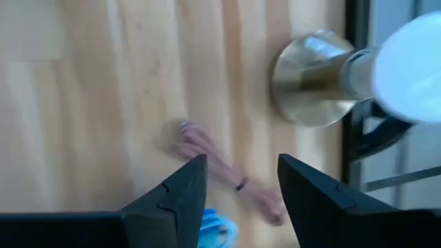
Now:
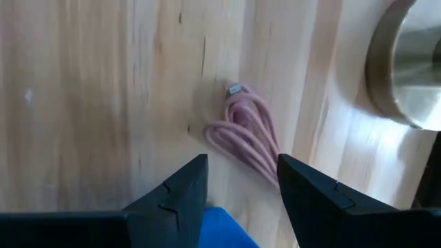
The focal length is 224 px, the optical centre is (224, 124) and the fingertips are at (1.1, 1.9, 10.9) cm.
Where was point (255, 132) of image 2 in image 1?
[202, 146]
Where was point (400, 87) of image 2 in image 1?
[289, 104]
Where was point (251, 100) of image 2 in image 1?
[196, 129]
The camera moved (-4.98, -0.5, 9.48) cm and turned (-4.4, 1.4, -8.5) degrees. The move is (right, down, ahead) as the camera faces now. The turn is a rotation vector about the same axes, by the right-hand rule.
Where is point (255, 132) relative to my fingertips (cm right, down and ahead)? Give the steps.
Match in image 1: (202, 146)
Lens distortion: small
Without the rotation = (202, 146) rotated by (4.4, -1.4, 8.5) degrees = (195, 125)
Shift in x = 195 - 255 = -60 px
Pixels from centre = 195 - 224 = -29 px
Depth = (focal length * move right - pixels from centre * move ahead) / shift = (224 * (-4.98) - (-29) * 9.48) / (-60) = (-1115.52 - (-274.92)) / (-60) = -840.6 / (-60) = 14.0 cm
Right of the camera = (x - centre x) * depth / focal length = (255 - 224) * 14.0 / 224 = 1.9 cm
Down from the camera = (y - centre y) * depth / focal length = (132 - 124) * 14.0 / 224 = 0.5 cm
Offset = (right, down, depth) - fingertips = (1.9, 0.5, 14.0) - (1.1, 1.9, 10.9) = (0.8, -1.4, 3.1) cm
Is that point where the fingertips would close? no
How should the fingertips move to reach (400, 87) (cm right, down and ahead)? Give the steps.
Match in image 1: (289, 104)
Lens distortion: small
Without the rotation = (289, 104) rotated by (4.4, -1.4, 8.5) degrees = (287, 96)
Shift in x = 287 - 400 = -113 px
Pixels from centre = 287 - 224 = 63 px
Depth = (focal length * move right - pixels from centre * move ahead) / shift = (224 * (-4.98) - 63 * 9.48) / (-113) = (-1115.52 - 597.24) / (-113) = -1712.76 / (-113) = 15.2 cm
Right of the camera ~ 12.1 cm
Down from the camera ~ -2.6 cm
Offset = (right, down, depth) - fingertips = (12.1, -2.6, 15.2) - (1.1, 1.9, 10.9) = (11.0, -4.5, 4.3) cm
Is that point where the fingertips would close? no
